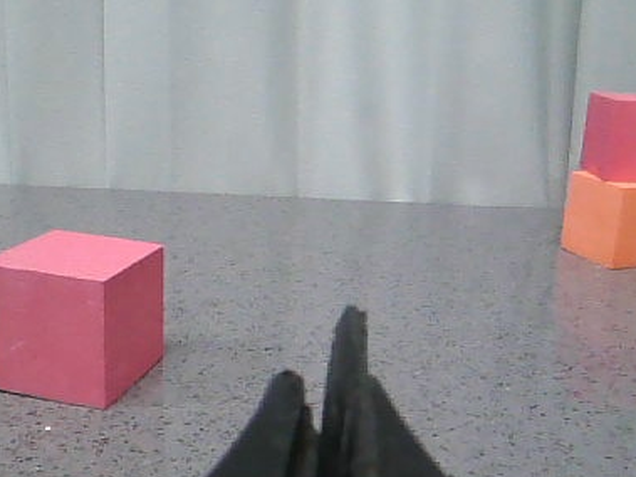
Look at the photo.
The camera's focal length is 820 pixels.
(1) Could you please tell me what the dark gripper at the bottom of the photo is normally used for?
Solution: Grasping and holding objects
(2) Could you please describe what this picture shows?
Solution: A dark gripper is in front of a speckled grey surface with a pinkish-red block on the left and a similar block stacked on an orange one on the right, against a pale curtain-like backdrop.
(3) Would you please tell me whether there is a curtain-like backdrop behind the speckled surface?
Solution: Yes, there is.
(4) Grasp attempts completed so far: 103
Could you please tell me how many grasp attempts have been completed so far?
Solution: So far, 103 grasp attempts have been completed.
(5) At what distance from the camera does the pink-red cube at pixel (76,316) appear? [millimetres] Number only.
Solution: 360
